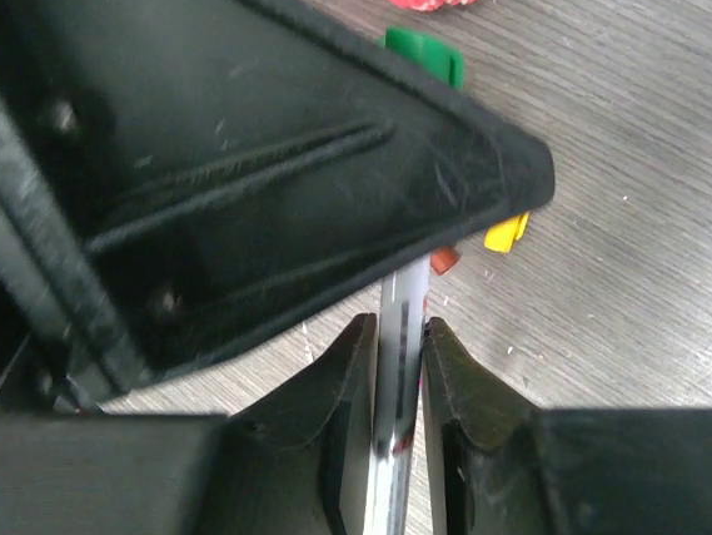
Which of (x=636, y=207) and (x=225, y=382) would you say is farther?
(x=225, y=382)

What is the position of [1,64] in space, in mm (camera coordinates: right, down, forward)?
(-40, -23, 64)

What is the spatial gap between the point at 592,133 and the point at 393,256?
0.15 metres

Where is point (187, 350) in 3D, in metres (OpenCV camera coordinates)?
(-0.025, 0.012, 0.083)

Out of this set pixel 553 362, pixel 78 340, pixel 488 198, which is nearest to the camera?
pixel 78 340

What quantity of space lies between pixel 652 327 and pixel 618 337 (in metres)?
0.01

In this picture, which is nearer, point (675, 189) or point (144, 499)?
point (144, 499)

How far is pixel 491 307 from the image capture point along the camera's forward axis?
0.23 m

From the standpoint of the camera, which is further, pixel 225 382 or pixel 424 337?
pixel 225 382

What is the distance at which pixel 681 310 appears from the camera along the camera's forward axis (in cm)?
19.9

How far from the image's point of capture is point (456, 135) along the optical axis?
9.2cm

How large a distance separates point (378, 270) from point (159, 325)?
3.5cm

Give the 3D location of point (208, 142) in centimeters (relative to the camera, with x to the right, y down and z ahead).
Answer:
(-2.2, -1.9, 8.2)

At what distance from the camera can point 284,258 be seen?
9.1 cm

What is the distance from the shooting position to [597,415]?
34 millimetres

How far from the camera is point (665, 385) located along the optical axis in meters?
0.20

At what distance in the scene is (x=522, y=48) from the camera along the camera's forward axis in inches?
8.39

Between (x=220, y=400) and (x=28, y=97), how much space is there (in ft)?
0.82

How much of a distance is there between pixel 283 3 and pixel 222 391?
0.823ft

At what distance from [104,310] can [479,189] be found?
63mm

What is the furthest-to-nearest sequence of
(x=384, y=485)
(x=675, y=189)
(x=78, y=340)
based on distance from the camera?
1. (x=675, y=189)
2. (x=384, y=485)
3. (x=78, y=340)

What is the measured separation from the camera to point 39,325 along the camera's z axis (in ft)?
0.23

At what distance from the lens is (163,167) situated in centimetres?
8.2
